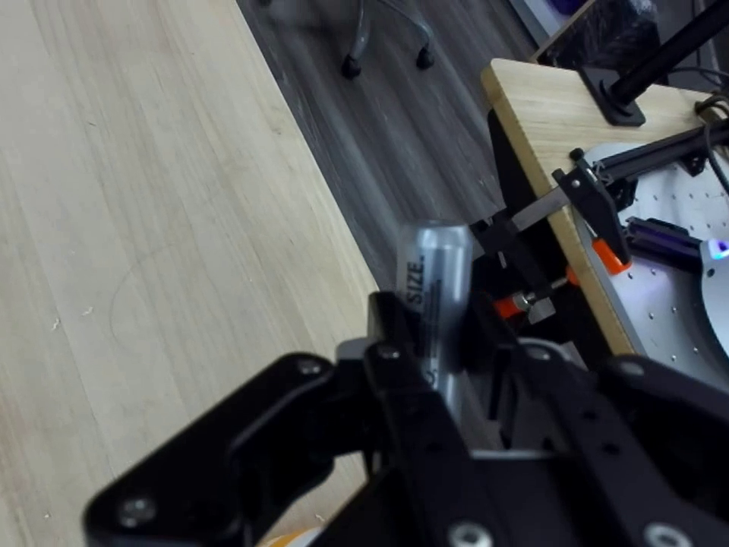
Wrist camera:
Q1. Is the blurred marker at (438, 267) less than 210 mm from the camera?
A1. yes

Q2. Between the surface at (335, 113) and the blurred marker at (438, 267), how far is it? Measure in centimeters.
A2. approx. 170.5 cm

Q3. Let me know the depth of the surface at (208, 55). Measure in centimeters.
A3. approx. 39.5 cm

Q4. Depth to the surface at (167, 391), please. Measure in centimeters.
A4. approx. 28.0 cm

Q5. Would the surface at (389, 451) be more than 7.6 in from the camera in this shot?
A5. no

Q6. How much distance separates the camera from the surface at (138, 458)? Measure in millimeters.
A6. approx. 261 mm

